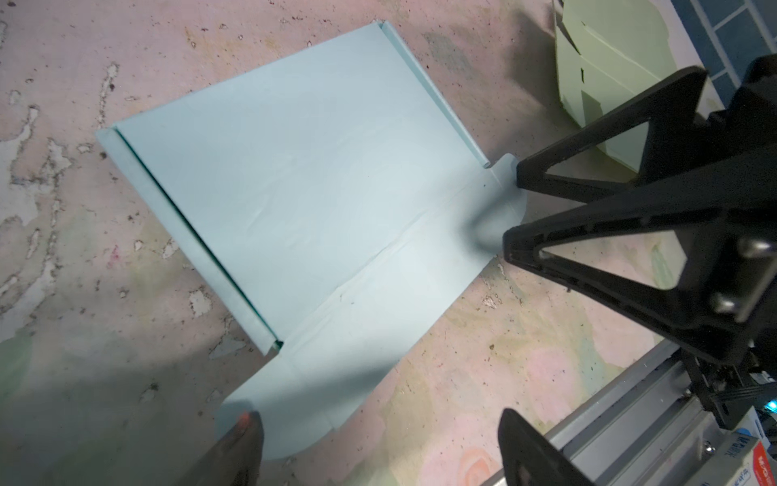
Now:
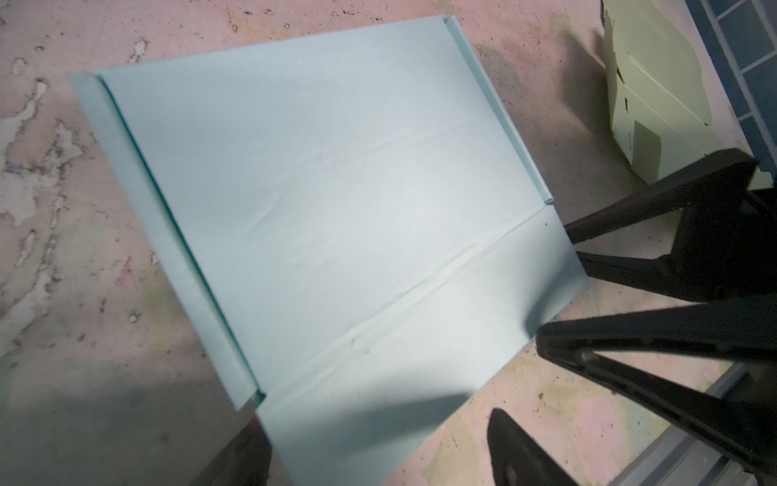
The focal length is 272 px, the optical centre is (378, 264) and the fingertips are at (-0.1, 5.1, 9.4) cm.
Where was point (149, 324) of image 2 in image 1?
[136, 298]
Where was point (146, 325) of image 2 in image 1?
[134, 299]
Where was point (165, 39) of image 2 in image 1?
[133, 61]
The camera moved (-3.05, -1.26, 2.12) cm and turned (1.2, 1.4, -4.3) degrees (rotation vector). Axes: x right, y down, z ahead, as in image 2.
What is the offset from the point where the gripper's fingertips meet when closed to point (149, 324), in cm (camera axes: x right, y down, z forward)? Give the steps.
In image 1: (136, 298)
Lens distortion: small
With the camera's turn undone = (136, 298) rotated by (-1.2, -1.4, 4.3) degrees = (121, 286)
Parallax in y = 286 - 324 = -38 px
Pixels from centre = 286 - 264 = 22 px
Depth = (focal length * move down - pixels from centre * move ahead) / parallax = (272 * (-1.26) - 22 * 2.12) / (-38) = (-342.72 - 46.64) / (-38) = -389.36 / (-38) = 10.2 cm
Right of the camera: about -8.5 cm
Down from the camera: about 2.1 cm
Offset = (right, down, depth) - fingertips = (-8.5, 2.1, 10.2) - (-0.1, 5.1, 9.4) = (-8.4, -3.0, 0.8) cm
Between the fingers? no
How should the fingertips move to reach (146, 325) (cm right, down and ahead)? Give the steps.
In image 1: (134, 299)
Lens distortion: small
With the camera's turn undone = (134, 299) rotated by (-1.2, -1.4, 4.3) degrees = (119, 287)
Parallax in y = 287 - 325 = -38 px
Pixels from centre = 287 - 264 = 23 px
Depth = (focal length * move down - pixels from centre * move ahead) / parallax = (272 * (-1.26) - 23 * 2.12) / (-38) = (-342.72 - 48.76) / (-38) = -391.48 / (-38) = 10.3 cm
Right of the camera: about -8.8 cm
Down from the camera: about 2.1 cm
Offset = (right, down, depth) - fingertips = (-8.8, 2.1, 10.3) - (-0.1, 5.1, 9.4) = (-8.7, -3.0, 0.9) cm
Between the fingers? no
